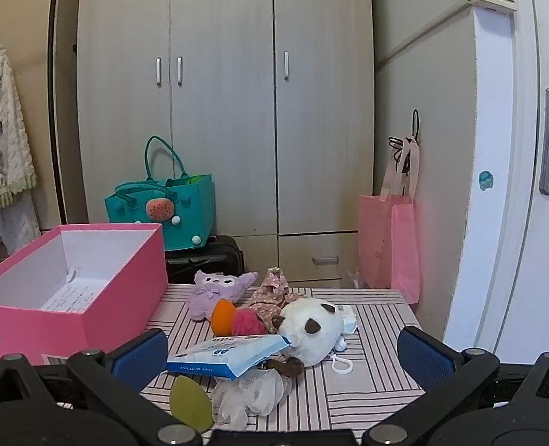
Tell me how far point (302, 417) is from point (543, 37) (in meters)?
0.79

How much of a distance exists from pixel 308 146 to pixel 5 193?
1.13 metres

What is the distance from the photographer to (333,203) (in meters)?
1.27

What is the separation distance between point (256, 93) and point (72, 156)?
0.77m

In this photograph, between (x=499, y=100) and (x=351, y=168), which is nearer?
(x=499, y=100)

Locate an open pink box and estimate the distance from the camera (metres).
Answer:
[59, 325], 0.289 metres

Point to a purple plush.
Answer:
[215, 289]

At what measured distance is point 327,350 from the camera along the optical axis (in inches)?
15.12

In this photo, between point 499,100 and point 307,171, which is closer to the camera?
point 499,100

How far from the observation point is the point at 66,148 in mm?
1241

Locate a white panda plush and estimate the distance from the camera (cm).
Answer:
[315, 335], 37.2 cm

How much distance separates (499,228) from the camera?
2.023ft

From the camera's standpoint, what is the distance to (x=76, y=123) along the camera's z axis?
1248 millimetres

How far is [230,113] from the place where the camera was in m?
1.15

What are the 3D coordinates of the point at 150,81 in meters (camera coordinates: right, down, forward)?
(-0.416, -0.481, 1.096)

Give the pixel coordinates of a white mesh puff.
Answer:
(250,395)

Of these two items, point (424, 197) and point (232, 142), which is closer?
point (424, 197)

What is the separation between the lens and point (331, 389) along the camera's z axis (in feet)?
1.16

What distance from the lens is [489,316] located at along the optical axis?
668mm

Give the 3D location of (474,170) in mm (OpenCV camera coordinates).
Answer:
(375, -105, 597)

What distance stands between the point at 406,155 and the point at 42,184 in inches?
52.45

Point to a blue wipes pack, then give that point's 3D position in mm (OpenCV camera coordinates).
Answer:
(231, 354), at (-39, 119, 310)

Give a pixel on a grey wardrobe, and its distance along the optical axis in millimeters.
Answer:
[227, 85], 1126 millimeters
